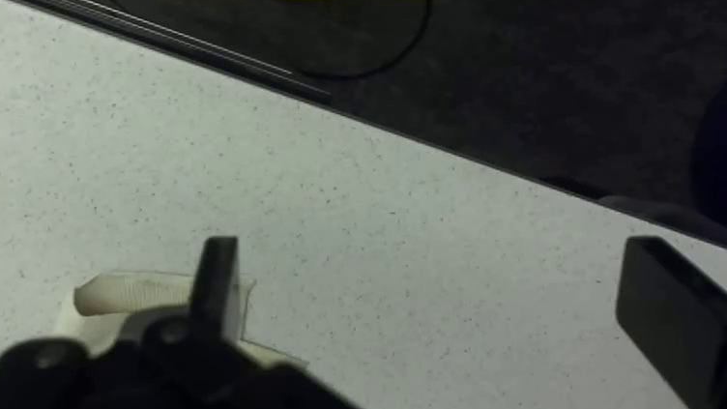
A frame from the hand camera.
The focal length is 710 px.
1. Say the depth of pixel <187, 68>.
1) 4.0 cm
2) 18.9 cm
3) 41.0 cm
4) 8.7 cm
3
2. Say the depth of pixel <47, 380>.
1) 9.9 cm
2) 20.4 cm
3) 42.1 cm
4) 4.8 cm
1
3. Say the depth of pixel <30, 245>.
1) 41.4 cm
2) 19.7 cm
1
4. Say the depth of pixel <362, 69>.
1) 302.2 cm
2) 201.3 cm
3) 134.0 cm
3
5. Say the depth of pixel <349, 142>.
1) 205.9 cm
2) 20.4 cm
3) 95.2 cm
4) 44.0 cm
4
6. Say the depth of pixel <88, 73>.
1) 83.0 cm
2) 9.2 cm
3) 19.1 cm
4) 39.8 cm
4
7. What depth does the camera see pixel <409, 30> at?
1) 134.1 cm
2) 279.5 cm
1
